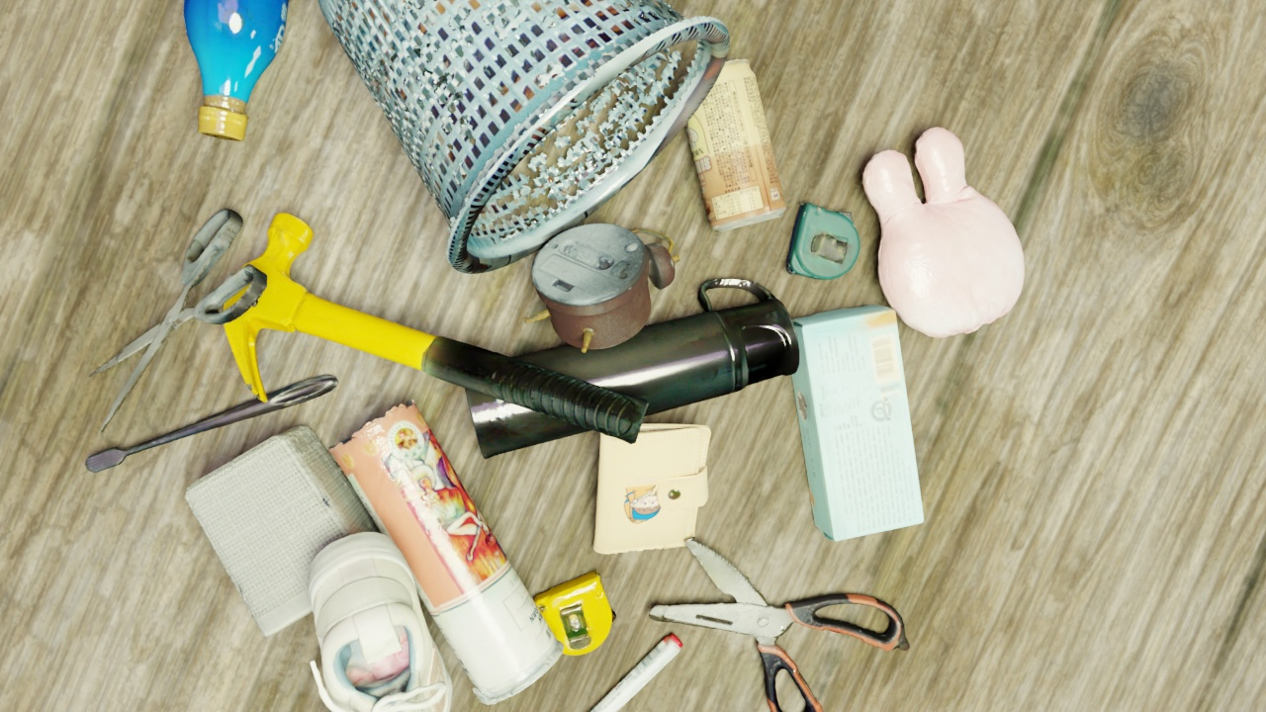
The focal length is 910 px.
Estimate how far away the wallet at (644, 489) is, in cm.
68.2
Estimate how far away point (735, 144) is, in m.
0.645
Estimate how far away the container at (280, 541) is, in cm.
63.9
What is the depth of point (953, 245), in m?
0.677
